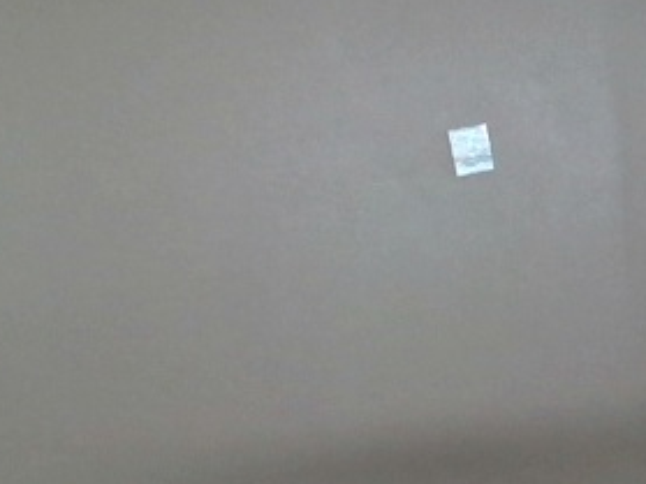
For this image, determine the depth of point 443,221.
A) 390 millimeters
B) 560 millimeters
B) 560 millimeters
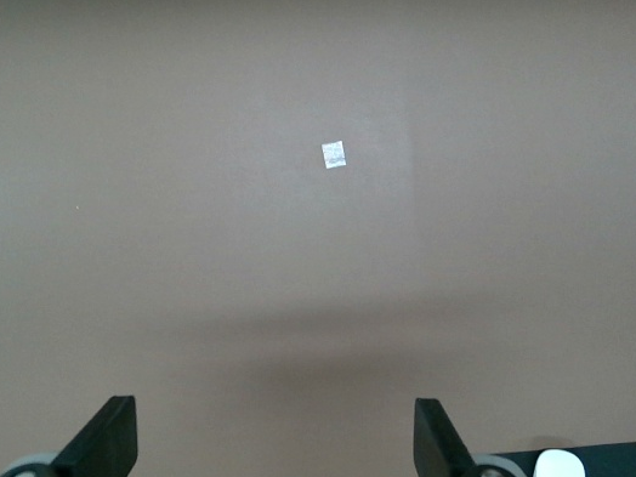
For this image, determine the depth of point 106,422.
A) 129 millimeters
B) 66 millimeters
A) 129 millimeters
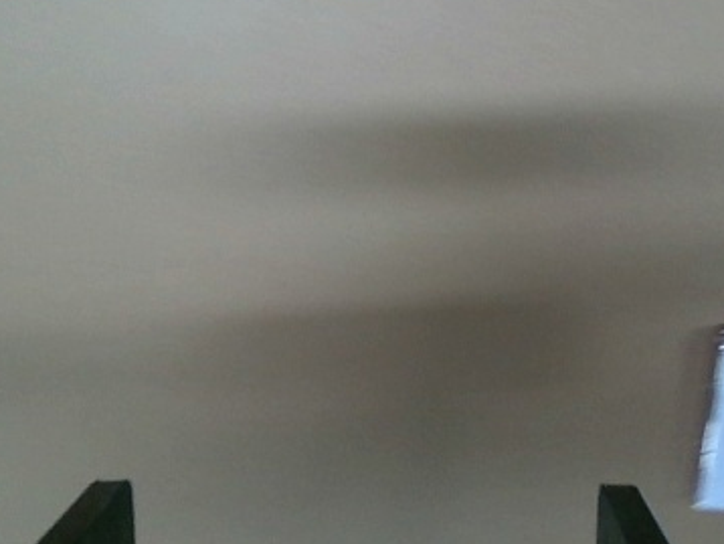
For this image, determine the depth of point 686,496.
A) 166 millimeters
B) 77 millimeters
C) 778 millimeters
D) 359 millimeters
D) 359 millimeters
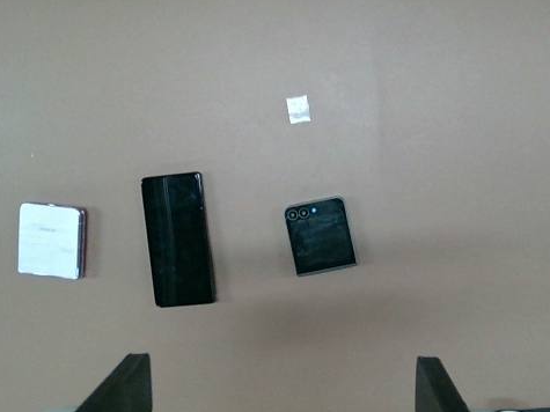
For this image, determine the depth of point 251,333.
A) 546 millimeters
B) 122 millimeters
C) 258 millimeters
A) 546 millimeters
